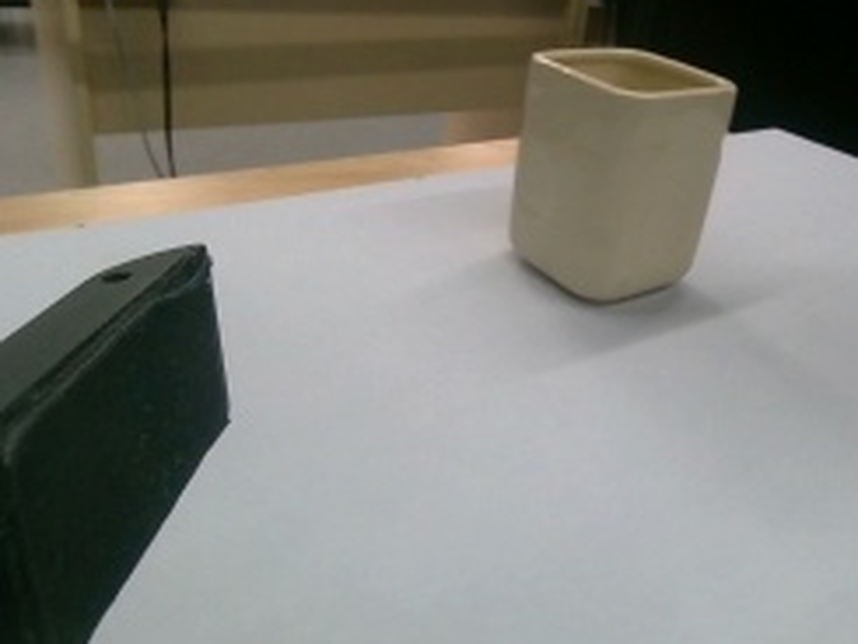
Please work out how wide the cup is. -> ~9.7 cm
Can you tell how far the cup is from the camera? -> ~33.9 cm
